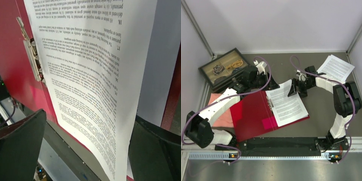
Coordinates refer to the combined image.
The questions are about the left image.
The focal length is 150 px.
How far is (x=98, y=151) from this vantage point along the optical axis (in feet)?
0.809

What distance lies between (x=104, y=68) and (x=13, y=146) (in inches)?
4.32

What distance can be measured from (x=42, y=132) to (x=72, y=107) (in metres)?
0.123

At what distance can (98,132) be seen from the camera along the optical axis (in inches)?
8.74

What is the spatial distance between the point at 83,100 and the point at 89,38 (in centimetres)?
9.5

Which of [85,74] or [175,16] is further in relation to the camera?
[85,74]

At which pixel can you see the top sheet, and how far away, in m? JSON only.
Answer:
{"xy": [94, 67], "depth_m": 0.172}

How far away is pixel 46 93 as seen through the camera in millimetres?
310

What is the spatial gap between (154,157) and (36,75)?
0.221m

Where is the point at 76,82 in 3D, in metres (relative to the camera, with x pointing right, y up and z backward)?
(-0.021, 0.011, -0.214)

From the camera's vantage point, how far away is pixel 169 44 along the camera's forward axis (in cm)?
10.9

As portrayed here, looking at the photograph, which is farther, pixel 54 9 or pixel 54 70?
pixel 54 70

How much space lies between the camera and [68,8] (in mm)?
159

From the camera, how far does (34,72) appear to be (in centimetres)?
24.9

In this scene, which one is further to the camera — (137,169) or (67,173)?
(67,173)

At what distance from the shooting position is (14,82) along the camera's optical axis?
0.411 m

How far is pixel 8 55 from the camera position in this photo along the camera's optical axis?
0.342 m

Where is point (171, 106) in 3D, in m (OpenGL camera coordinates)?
(0.072, -0.015, -0.132)
